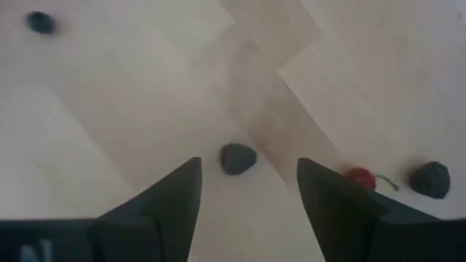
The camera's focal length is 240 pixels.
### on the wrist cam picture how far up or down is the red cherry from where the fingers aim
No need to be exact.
Down 0.04 m.

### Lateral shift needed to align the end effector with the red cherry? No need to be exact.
Right 0.08 m.

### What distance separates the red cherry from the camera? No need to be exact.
~0.18 m.

